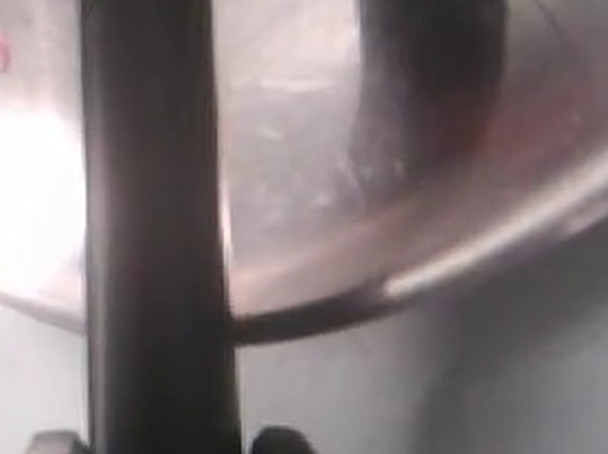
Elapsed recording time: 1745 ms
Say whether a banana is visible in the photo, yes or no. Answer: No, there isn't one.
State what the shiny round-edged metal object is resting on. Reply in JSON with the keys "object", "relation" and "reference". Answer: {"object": "shiny round-edged metal object", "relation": "on", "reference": "grey surface"}
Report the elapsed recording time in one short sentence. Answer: The elapsed recording time is 1745 ms.
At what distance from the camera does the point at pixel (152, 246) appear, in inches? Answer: 4.0
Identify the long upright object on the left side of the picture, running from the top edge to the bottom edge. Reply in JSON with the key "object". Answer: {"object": "black handle-like bar"}
